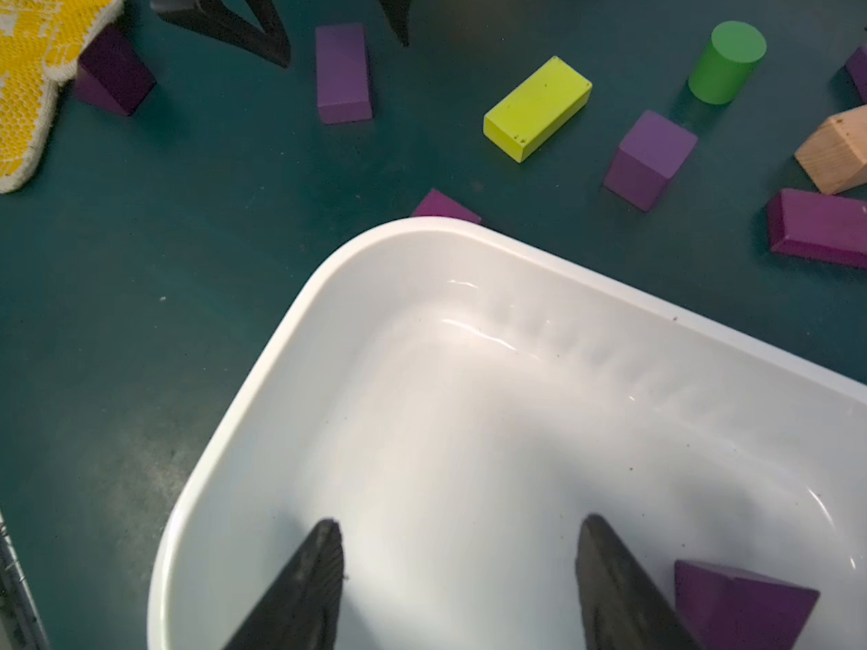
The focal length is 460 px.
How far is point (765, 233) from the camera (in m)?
0.249
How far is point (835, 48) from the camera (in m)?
0.303
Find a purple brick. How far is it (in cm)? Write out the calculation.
Position in the image: (822, 227)
Edge pixels: (835, 263), (846, 198)
Span in pixels = √((846 - 835)² + (263 - 198)²) = 66 px
True span ≈ 3.2 cm
Depth = focal length × true span / span in pixels = 460 × 3.2 / 66 = 22.3 cm
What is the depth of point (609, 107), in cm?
28.4
